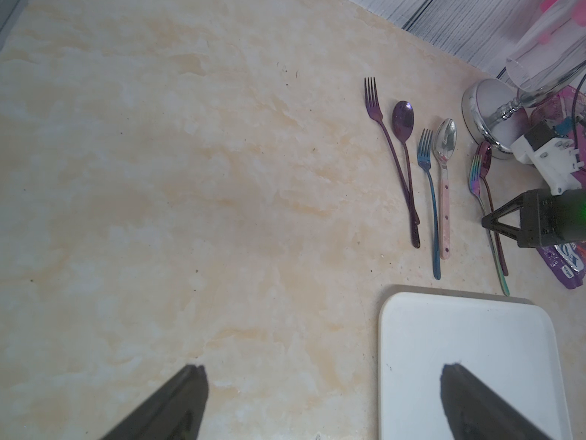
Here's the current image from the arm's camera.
(1) For alignment with the purple fork seen at column 370, row 84, is a rightward move of the end effector required? Yes or no?
Solution: Yes.
(2) what move, relative to the hand itself, reaches the iridescent metal fork seen at column 427, row 136
Tell me briefly.
Solution: It needs 7.0 inches to the right, 1.0 inches up and 13.2 inches forward.
